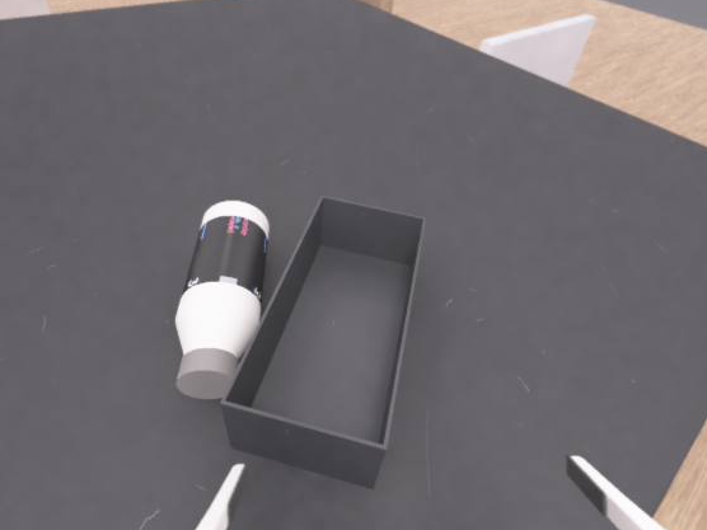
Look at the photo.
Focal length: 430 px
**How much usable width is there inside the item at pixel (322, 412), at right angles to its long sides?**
Approx. 73 millimeters

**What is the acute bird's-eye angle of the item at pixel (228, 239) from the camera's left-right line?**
Approx. 86°

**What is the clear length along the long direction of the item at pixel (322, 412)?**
Approx. 156 millimeters

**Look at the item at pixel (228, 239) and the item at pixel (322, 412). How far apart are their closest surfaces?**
Approx. 5 millimeters

